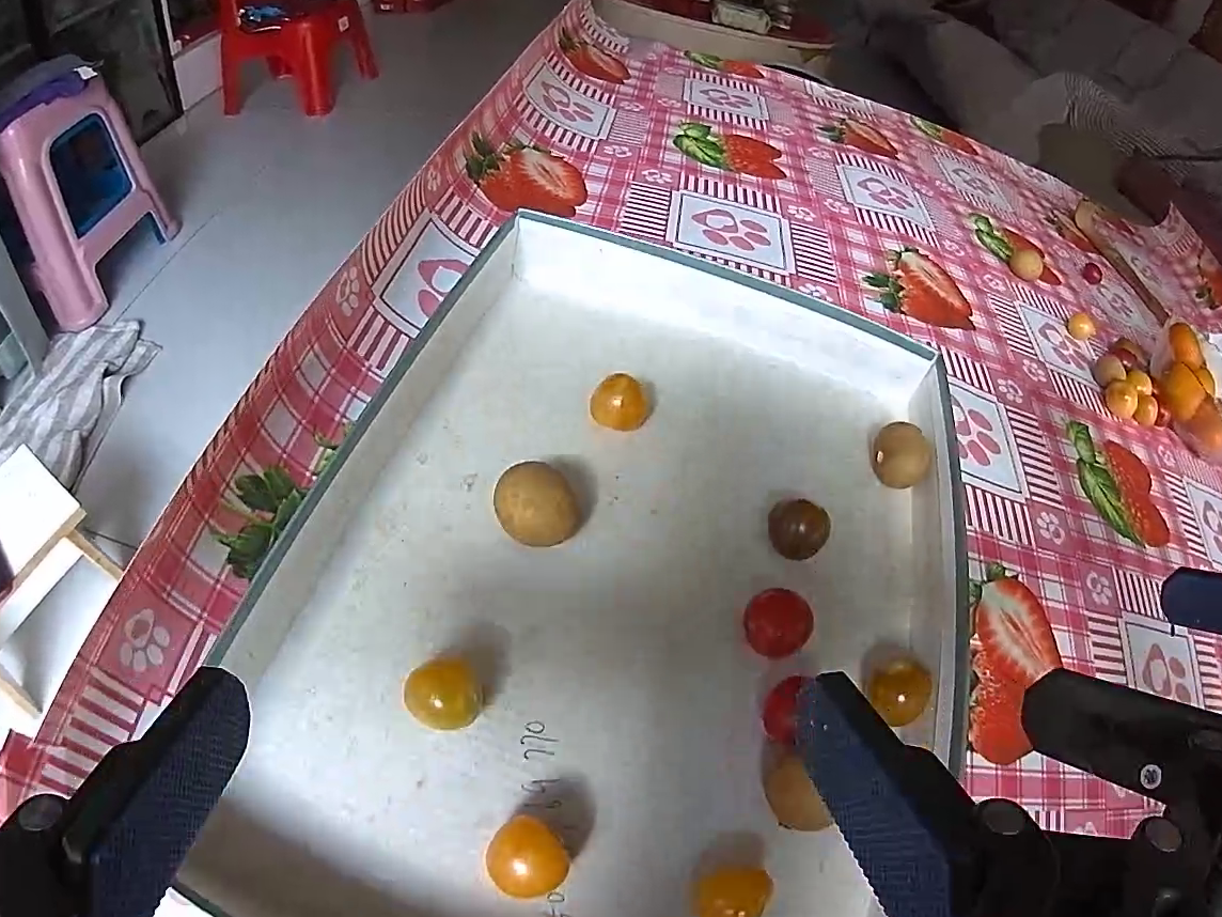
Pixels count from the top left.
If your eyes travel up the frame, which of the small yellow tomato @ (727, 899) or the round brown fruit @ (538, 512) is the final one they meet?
the round brown fruit
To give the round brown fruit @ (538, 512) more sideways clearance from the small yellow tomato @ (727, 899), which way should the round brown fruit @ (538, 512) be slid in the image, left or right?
left
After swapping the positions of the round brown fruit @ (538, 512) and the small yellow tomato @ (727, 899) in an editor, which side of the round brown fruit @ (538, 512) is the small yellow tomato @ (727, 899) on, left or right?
left
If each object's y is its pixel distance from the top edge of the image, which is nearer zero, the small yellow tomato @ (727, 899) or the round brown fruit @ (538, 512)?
the round brown fruit
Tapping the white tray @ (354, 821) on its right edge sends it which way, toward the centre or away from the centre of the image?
away from the centre
